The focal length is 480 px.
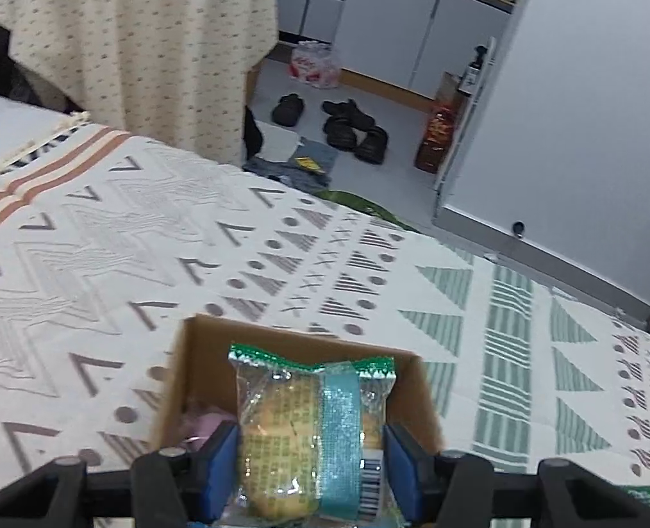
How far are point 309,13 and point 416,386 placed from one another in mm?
3185

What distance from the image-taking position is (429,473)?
0.100 metres

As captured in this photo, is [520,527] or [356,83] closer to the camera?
[520,527]

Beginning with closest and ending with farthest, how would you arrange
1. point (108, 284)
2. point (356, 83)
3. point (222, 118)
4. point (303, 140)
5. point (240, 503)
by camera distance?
point (240, 503)
point (108, 284)
point (222, 118)
point (303, 140)
point (356, 83)

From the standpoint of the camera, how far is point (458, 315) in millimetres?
513

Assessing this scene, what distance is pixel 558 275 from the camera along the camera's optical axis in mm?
1539

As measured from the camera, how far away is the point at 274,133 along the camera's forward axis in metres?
1.841

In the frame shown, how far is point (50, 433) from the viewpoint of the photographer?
0.280 meters

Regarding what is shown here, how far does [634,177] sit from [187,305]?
1466 millimetres

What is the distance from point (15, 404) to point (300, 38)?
3196 mm

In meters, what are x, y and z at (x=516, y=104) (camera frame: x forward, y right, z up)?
(1.327, 0.583, 0.502)

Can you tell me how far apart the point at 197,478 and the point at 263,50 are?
3.126 ft

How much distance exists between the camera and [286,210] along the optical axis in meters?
0.594

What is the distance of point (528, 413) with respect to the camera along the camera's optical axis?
0.411 meters

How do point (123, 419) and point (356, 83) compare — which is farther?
point (356, 83)

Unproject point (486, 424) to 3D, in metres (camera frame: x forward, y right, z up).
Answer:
(0.394, 0.146, -0.141)

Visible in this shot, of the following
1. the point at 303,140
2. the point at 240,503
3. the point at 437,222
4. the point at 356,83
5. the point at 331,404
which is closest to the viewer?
the point at 240,503

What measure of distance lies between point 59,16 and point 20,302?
0.572 m

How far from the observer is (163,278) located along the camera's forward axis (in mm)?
445

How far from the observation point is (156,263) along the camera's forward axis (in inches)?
18.11

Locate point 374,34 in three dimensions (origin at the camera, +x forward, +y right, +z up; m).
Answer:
(2.443, 0.280, 1.292)

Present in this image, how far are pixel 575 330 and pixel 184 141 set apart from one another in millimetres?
698

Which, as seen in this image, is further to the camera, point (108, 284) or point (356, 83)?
point (356, 83)
